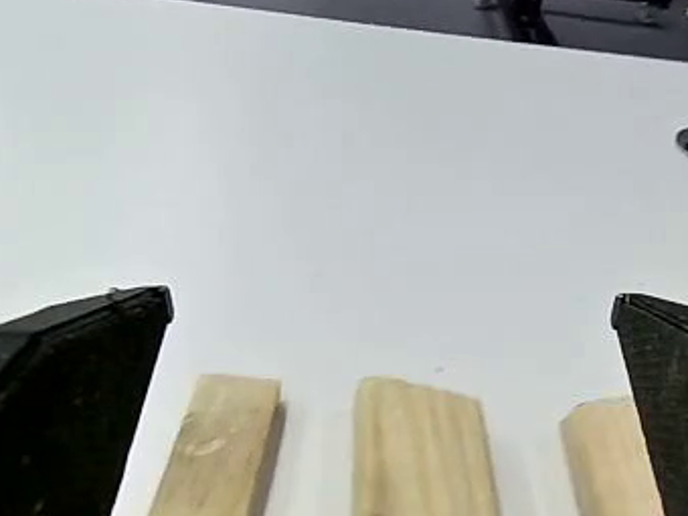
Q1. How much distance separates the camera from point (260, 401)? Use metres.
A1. 0.184

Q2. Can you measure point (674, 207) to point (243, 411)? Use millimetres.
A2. 243

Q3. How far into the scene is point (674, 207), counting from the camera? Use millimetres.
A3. 302

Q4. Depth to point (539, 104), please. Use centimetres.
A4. 36.8

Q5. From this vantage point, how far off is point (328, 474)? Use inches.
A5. 7.2

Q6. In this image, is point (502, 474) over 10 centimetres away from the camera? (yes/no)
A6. yes

